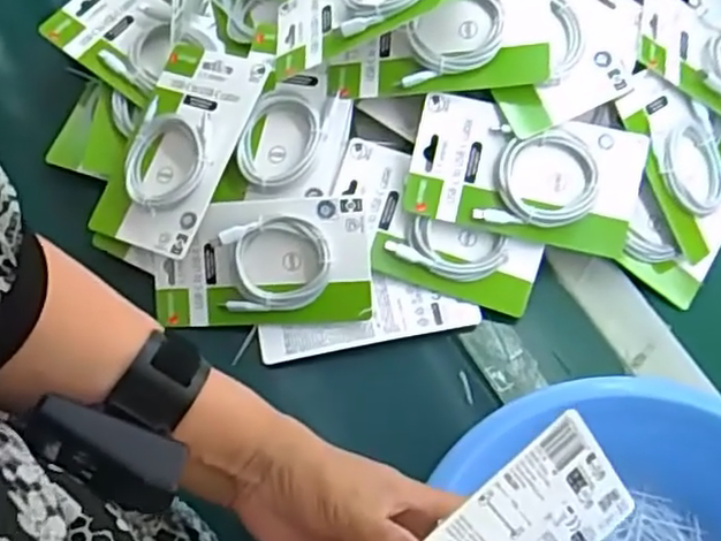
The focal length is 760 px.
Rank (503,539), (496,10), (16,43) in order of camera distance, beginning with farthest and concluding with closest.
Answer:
(16,43), (496,10), (503,539)

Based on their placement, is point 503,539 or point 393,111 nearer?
point 503,539

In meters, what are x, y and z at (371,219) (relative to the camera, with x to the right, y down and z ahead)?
(0.009, -0.043, 0.637)

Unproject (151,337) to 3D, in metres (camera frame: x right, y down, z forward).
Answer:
(-0.105, 0.034, 0.380)

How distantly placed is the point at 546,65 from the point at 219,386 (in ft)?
1.209

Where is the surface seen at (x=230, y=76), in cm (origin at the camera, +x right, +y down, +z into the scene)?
(-11.1, -16.6, 64.8)

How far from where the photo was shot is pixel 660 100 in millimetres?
654

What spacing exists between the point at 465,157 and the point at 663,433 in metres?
0.260

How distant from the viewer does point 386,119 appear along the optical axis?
0.651 metres

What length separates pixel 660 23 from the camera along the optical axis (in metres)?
0.672

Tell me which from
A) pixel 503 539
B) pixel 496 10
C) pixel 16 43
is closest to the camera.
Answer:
pixel 503 539

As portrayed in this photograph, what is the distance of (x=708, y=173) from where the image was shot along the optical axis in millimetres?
663

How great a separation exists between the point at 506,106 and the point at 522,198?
0.077m

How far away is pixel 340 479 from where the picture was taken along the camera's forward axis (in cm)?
38.4

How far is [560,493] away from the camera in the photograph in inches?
14.50

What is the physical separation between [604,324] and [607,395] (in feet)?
0.514

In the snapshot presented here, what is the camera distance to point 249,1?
2.370ft

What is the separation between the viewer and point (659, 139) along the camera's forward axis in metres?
0.641

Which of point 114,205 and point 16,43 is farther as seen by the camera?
point 16,43

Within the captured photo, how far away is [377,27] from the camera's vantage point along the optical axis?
0.592 m

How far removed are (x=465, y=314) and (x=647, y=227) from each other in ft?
0.582

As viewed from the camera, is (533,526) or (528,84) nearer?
(533,526)

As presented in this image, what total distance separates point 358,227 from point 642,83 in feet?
0.902
